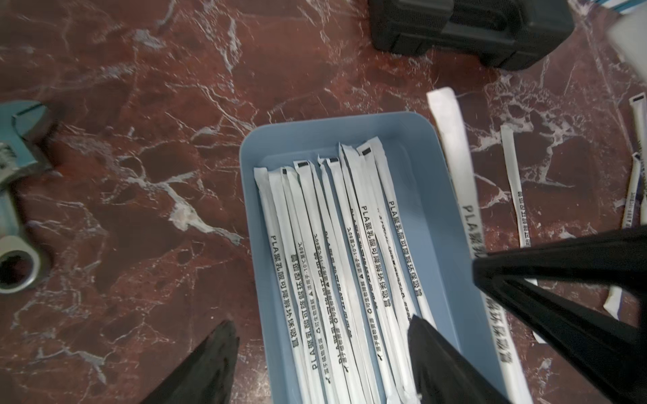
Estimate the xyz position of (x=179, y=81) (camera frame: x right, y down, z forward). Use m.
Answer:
(-0.147, -0.114, 0.232)

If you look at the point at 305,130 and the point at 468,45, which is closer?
the point at 305,130

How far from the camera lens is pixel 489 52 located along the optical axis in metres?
0.282

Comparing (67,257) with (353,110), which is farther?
(353,110)

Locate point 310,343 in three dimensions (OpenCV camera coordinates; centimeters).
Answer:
(-1.1, 11.2, 19.0)

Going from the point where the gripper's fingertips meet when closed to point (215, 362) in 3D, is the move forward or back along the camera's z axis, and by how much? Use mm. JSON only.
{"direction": "back", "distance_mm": 17}

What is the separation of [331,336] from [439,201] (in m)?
0.159

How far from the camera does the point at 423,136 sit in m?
0.237

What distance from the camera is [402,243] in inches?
8.91

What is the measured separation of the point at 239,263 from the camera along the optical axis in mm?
205

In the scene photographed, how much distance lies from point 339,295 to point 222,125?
19.3 cm

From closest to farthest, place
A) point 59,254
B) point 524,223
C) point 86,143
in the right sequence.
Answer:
point 59,254 → point 86,143 → point 524,223

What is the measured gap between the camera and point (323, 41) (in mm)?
274

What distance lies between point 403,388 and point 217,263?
0.193 m

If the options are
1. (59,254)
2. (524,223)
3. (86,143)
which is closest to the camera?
(59,254)

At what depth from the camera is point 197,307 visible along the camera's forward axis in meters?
0.192

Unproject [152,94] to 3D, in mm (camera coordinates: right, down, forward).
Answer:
(-169, -98, 224)

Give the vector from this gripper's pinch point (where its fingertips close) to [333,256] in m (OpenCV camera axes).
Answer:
(0.009, -0.003, 0.114)

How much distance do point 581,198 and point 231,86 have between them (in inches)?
17.48

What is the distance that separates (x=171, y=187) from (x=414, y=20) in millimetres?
292

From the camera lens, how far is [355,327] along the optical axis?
20.0 cm

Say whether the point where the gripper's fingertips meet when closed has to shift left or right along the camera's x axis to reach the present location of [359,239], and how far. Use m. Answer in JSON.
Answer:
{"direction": "right", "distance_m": 0.035}

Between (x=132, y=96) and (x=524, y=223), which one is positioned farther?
(x=524, y=223)

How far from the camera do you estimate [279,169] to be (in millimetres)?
220

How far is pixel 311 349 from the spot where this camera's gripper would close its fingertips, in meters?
0.115

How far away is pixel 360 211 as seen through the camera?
22.4 centimetres

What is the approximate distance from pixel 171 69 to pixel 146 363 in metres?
0.253
